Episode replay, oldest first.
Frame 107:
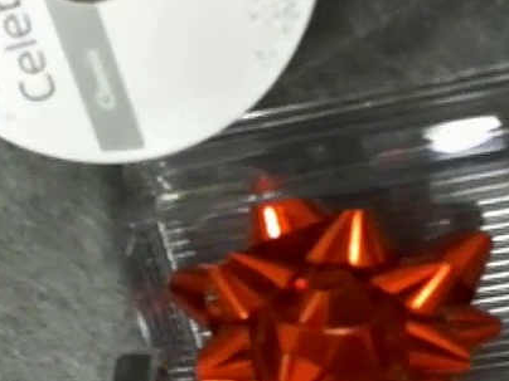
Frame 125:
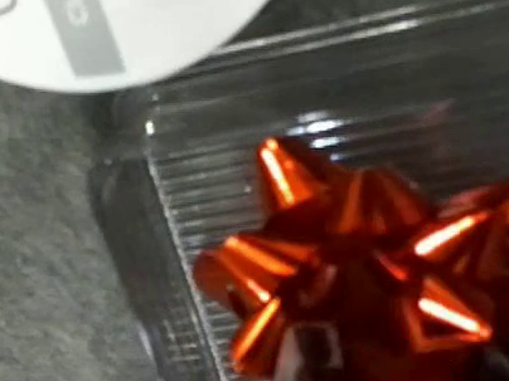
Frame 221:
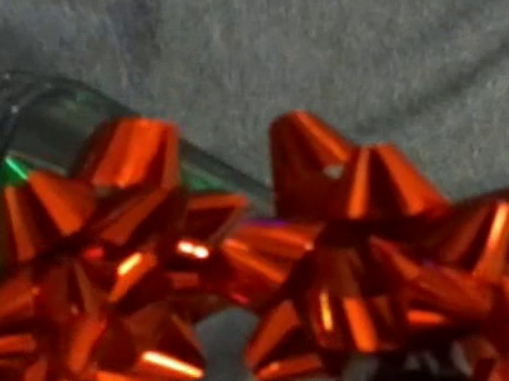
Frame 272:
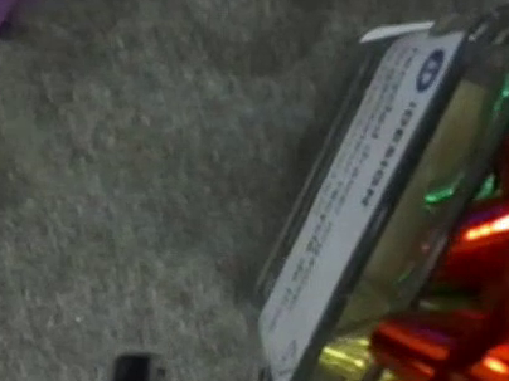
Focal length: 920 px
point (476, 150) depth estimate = 16.7cm
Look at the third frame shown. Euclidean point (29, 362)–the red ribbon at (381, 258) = 6.2cm
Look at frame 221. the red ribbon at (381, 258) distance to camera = 14.7cm
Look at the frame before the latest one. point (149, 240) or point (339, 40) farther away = point (339, 40)
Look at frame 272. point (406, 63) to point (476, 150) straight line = 4.9cm
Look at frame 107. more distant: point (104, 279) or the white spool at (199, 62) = point (104, 279)
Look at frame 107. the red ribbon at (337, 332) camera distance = 18.6cm
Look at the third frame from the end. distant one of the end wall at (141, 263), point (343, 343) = the end wall at (141, 263)
